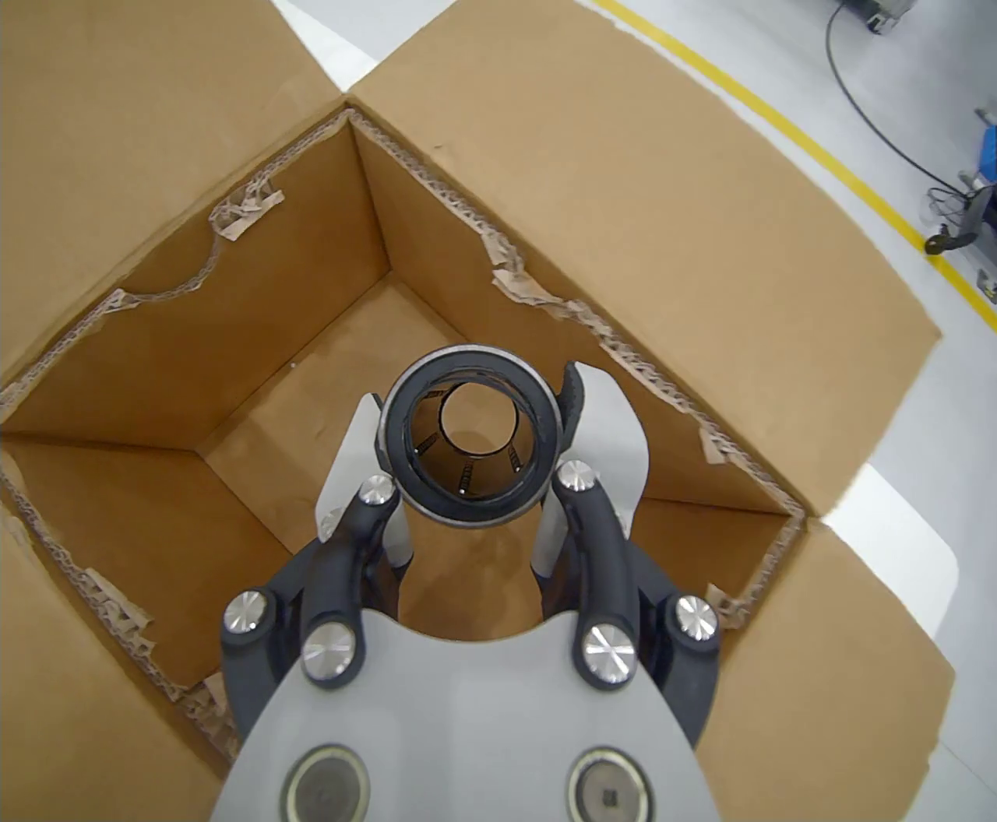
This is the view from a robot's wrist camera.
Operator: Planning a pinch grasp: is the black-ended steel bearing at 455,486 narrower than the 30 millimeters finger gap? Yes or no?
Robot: No.
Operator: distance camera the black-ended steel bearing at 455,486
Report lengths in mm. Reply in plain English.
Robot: The depth is 101 millimeters.
